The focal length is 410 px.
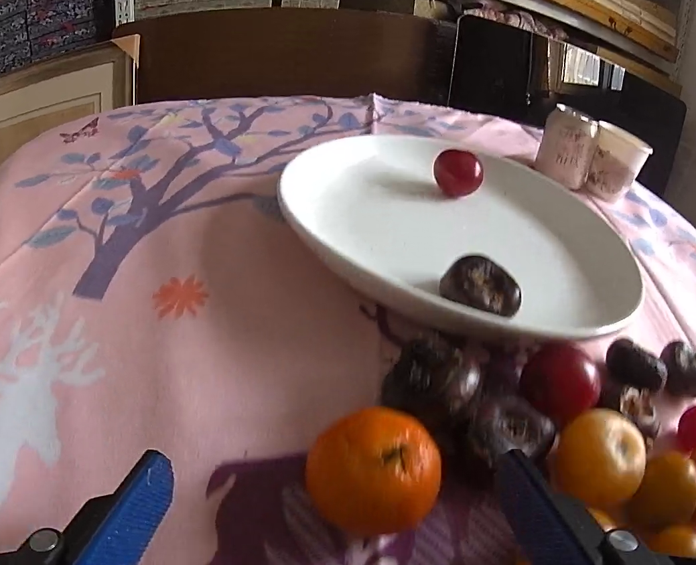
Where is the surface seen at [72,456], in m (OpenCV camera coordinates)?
(-0.114, 0.067, 0.130)

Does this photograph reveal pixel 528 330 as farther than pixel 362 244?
No

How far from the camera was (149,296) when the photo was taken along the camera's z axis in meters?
0.208

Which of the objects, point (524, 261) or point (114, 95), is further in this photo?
point (114, 95)

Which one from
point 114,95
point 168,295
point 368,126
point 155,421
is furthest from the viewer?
point 114,95

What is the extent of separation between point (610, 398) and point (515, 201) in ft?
0.716

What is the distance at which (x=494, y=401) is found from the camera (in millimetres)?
154

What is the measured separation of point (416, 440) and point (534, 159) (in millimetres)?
466

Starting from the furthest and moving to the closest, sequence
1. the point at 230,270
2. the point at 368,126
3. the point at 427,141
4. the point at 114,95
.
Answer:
the point at 114,95 → the point at 368,126 → the point at 427,141 → the point at 230,270

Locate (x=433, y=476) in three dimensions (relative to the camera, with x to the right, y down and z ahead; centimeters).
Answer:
(2.8, 6.1, 11.8)

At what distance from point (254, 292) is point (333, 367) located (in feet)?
0.210

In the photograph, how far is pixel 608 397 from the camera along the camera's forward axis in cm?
16.5

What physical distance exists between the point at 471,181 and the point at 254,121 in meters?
0.267

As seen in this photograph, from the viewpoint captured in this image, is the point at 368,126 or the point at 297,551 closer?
the point at 297,551

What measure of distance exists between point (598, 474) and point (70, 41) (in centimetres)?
144.2

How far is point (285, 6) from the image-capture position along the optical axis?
956 mm

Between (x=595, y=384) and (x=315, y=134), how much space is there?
0.371m

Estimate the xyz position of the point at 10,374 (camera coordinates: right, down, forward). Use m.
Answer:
(-0.169, 0.039, 0.151)

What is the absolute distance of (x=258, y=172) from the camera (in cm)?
34.1

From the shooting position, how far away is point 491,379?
7.44 inches

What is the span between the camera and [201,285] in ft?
0.718

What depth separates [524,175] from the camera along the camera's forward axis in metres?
0.346

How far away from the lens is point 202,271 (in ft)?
0.747
